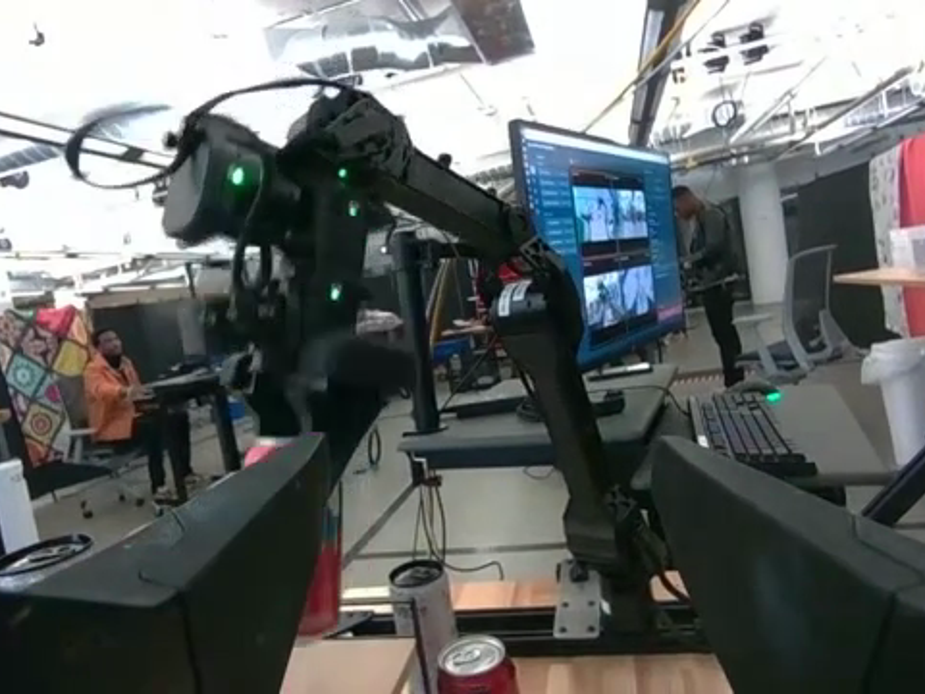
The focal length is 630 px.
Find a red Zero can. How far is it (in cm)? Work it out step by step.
Position in the image: (475, 664)
Edge pixels: (438, 665), (513, 665)
Size in pixels = 513 - 438 = 75 px
Physical size ≈ 5.9 cm
Depth = focal length × physical size / size in pixels = 630 × 5.9 / 75 = 49.6 cm
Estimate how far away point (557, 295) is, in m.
0.57
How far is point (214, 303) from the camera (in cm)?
36.5
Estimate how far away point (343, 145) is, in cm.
40.9
